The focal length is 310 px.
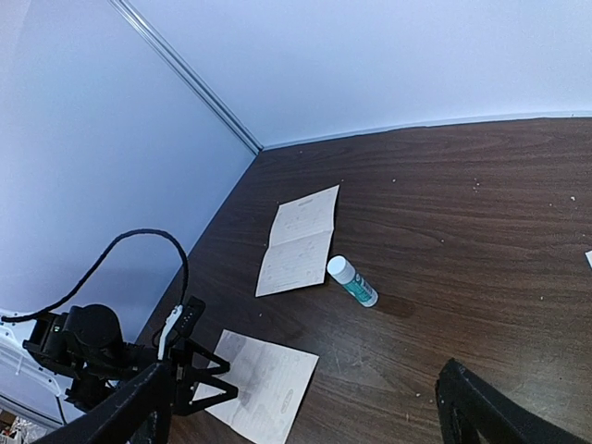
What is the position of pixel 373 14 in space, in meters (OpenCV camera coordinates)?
(0.118, -0.332, 0.422)

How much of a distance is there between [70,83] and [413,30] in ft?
2.48

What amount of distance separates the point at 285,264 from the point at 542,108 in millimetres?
506

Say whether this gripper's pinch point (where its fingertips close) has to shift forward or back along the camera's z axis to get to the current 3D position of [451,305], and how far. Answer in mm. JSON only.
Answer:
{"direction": "forward", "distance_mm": 220}

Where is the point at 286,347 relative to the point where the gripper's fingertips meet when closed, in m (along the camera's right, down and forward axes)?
(-0.021, 0.123, 0.322)

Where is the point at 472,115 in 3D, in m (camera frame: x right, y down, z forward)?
(0.304, -0.185, 0.477)

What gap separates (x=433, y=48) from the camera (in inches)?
16.49

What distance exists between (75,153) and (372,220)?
0.68m

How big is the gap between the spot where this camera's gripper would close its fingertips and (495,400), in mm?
59

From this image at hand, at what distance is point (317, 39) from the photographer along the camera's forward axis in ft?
1.71

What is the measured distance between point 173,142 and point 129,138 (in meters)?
0.13

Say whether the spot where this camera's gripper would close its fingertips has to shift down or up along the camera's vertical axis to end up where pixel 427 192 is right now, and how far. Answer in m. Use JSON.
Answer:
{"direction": "up", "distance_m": 0.094}

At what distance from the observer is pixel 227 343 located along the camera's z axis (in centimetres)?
48.4

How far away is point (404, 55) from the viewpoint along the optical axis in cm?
45.8

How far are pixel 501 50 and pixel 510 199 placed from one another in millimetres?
228

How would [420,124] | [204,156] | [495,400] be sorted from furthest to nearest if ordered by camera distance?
[204,156] > [420,124] > [495,400]

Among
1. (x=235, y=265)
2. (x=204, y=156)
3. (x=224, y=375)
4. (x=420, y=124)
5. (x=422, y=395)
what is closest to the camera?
(x=422, y=395)

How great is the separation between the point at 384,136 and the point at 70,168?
2.323 ft

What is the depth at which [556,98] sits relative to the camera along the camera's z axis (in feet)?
1.15

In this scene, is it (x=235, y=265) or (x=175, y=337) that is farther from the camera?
(x=235, y=265)

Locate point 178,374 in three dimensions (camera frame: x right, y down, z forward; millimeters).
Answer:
(-157, 198, 350)

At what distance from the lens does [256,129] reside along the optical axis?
0.89 meters

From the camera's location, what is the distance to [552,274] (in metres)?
0.25

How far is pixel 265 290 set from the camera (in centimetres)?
50.8

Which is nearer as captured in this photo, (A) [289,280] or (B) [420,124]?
(A) [289,280]

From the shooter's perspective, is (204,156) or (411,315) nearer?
(411,315)

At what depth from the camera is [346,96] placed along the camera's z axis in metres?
0.61
